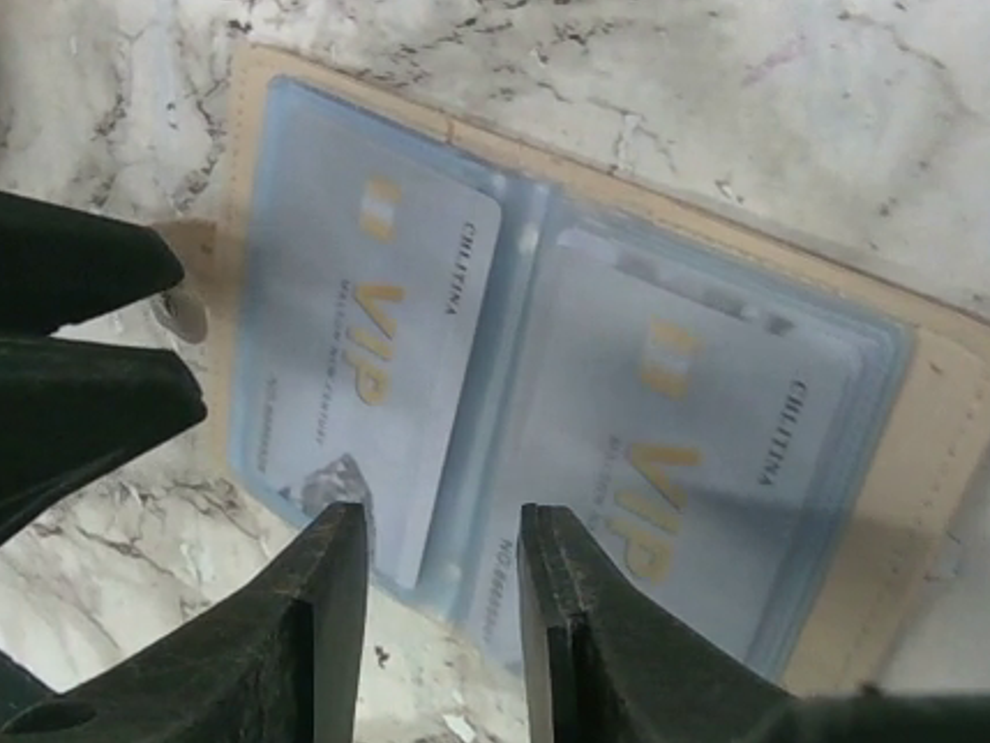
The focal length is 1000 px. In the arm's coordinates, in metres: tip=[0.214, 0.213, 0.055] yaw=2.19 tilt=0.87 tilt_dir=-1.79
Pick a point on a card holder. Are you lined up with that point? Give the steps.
Card holder: at (515, 335)
Going straight down, the gripper lands at: (593, 451)
Error right in the picture ≈ -0.015 m
Error up in the picture ≈ 0.020 m
Picture right, in the arm's axes = (cos(yaw), sin(yaw)) = (cos(2.19), sin(2.19)) = (-0.580, 0.814)
Picture up, in the arm's axes = (-sin(yaw), cos(yaw)) = (-0.814, -0.580)
Move = error right × picture right + error up × picture up = -0.015 × (-0.580, 0.814) + 0.020 × (-0.814, -0.580) = (-0.008, -0.024) m
New position = tip + move = (0.214, 0.213) + (-0.008, -0.024) = (0.206, 0.189) m
Distance to move = √((-0.008)² + (-0.024)²) = 0.025 m
Lined up (within 0.02 m)? 0.025 ≥ 0.02, so no
